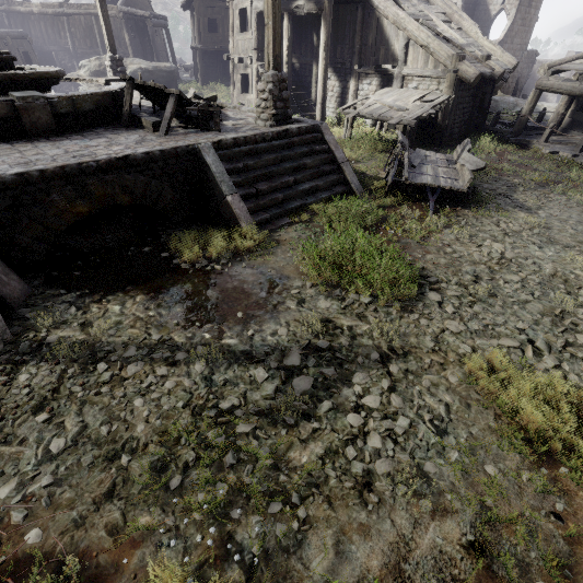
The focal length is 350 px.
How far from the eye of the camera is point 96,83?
10.9 m

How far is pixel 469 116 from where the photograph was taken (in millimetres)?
15546

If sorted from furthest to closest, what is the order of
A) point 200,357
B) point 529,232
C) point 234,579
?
point 529,232 → point 200,357 → point 234,579

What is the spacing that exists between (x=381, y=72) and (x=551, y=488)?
658 inches

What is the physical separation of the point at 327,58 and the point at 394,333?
14.5 meters

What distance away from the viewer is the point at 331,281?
5846 mm

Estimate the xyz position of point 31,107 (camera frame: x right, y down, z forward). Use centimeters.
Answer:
(-540, -382, 721)

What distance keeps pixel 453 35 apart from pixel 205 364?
18025 mm

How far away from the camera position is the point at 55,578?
8.85ft

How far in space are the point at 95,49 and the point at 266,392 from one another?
37027 mm

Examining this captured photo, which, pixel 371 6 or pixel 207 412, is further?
pixel 371 6

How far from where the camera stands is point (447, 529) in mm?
3009

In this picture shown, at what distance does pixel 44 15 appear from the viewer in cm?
2804

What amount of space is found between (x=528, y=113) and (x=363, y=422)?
1664 cm

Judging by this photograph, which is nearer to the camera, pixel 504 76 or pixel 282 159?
pixel 282 159

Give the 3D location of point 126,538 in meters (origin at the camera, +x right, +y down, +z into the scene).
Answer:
(-1.32, 1.98, 2.92)

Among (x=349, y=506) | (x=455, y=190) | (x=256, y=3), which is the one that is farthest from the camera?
(x=256, y=3)

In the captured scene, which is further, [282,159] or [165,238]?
[282,159]

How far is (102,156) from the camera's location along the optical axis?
6.07 m

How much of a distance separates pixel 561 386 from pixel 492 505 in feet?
5.58

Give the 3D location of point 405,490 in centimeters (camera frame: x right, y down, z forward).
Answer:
(103, 180, 323)

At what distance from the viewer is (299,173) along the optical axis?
28.2 feet

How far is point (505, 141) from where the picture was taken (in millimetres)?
15236
